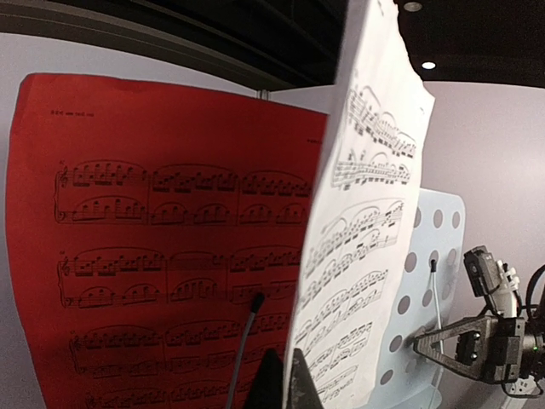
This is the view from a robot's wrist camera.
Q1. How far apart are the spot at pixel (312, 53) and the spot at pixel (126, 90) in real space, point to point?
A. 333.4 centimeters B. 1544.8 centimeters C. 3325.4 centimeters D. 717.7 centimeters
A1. A

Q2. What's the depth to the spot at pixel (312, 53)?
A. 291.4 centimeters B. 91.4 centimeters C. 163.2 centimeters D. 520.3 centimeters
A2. A

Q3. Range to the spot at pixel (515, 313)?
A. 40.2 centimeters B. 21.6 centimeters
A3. B

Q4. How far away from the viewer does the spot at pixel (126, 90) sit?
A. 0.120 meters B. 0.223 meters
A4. A

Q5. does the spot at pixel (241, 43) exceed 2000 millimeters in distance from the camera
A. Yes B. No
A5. A

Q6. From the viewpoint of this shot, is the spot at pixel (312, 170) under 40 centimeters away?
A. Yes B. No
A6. A

